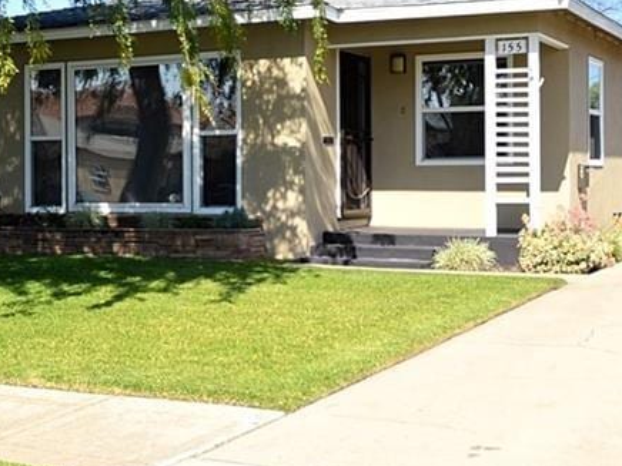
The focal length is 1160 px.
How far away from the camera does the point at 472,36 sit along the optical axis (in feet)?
49.2

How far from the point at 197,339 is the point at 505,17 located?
7.31 metres

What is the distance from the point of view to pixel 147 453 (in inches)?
244

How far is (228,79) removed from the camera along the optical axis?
1531 cm

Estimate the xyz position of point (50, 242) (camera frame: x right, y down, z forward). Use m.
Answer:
(-3.67, 0.14, 16.12)

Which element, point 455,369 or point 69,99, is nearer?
point 455,369

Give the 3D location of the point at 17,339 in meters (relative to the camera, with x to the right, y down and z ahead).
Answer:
(-2.39, 0.88, 9.33)

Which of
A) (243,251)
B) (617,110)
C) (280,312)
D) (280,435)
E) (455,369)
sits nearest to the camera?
(280,435)

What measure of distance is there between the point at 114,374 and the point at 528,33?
8.59 metres

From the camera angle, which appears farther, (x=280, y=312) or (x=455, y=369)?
(x=280, y=312)

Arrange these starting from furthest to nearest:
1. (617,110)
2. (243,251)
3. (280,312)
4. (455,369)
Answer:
(617,110) > (243,251) > (280,312) > (455,369)

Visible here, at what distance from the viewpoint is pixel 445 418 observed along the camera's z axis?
7.04 m

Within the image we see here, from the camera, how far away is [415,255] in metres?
14.8

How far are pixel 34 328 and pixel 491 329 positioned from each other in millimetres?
3929

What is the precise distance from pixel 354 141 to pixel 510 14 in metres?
2.96

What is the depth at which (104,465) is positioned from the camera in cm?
595

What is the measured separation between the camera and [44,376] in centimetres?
800

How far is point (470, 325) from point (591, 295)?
2497 millimetres

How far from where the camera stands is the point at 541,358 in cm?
892

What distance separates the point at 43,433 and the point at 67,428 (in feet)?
0.60

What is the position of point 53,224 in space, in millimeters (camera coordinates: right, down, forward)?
(-3670, -120, 16298)

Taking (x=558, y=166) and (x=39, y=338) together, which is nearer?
(x=39, y=338)

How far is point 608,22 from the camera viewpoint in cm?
1671
